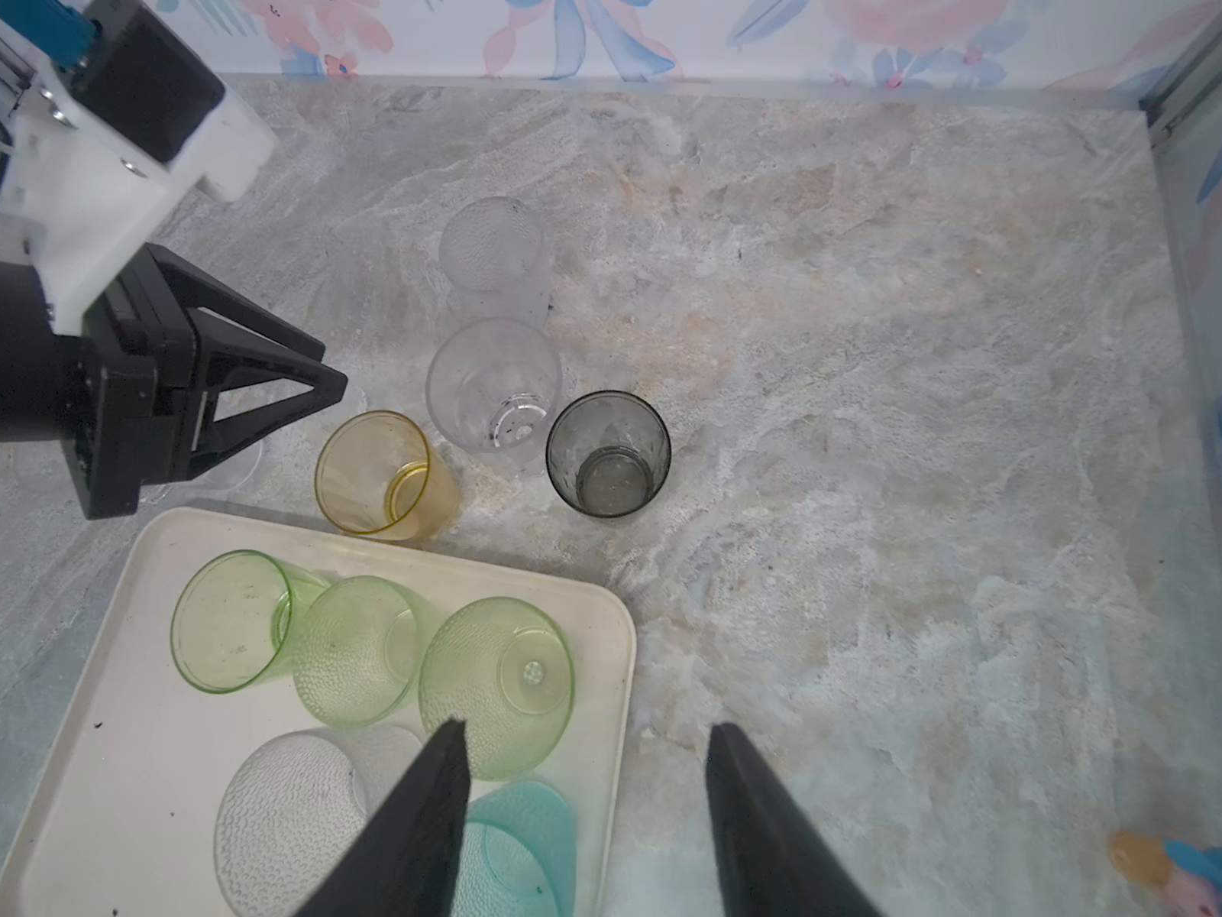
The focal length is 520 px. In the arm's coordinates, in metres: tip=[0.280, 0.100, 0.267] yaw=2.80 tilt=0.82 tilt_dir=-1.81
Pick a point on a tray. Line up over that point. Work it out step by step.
Tray: pixel (115, 842)
Where the gripper would land: (625, 684)
Gap right in the picture ≈ -0.339 m
Gap up in the picture ≈ -0.091 m
Picture right, in the arm's axes = (cos(yaw), sin(yaw)) = (cos(2.80), sin(2.80)) = (-0.942, 0.335)
Picture up, in the arm's axes = (-sin(yaw), cos(yaw)) = (-0.335, -0.942)
Move = gap right * picture right + gap up * picture up = -0.339 * (-0.942, 0.335) + (-0.091) * (-0.335, -0.942) = (0.350, -0.028) m
Goal = tip + move = (0.280, 0.100) + (0.350, -0.028) = (0.630, 0.072) m
Distance to move = sqrt(0.350^2 + (-0.028)^2) = 0.351 m
Lined up already (within 0.02 m)? 0.351 >= 0.02, so no
